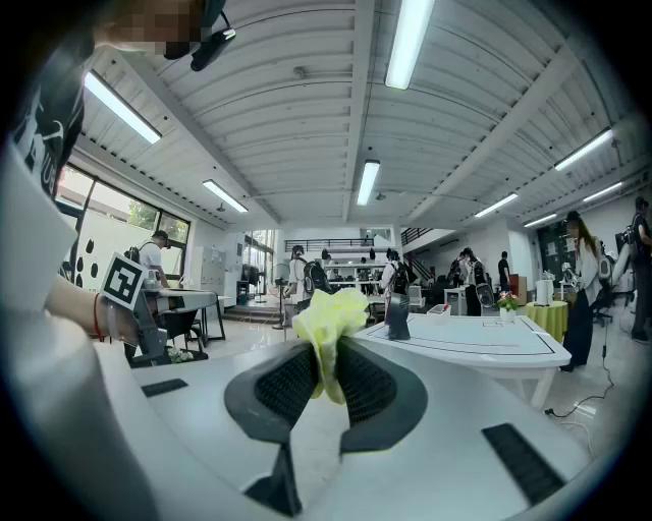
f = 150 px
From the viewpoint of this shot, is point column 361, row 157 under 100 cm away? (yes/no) no
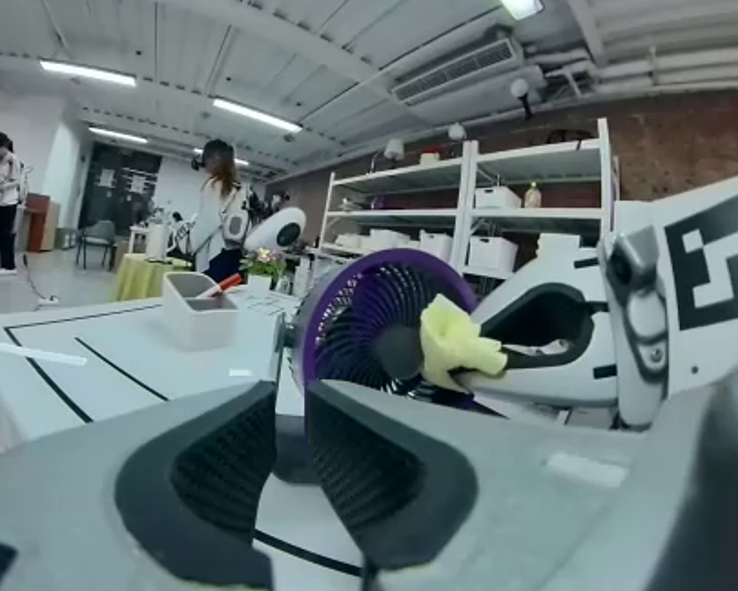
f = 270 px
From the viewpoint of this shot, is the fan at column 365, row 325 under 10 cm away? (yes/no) no
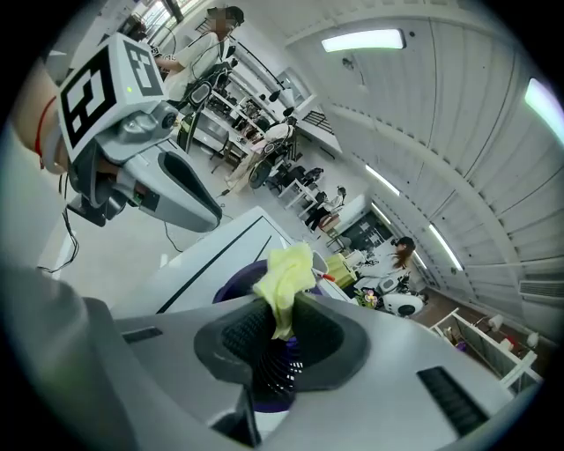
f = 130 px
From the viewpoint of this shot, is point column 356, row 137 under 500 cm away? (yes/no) yes
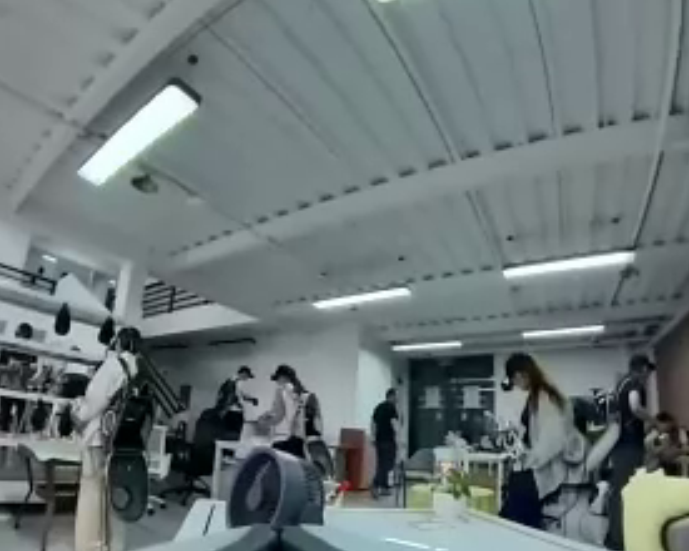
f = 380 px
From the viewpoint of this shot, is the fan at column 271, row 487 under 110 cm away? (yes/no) yes
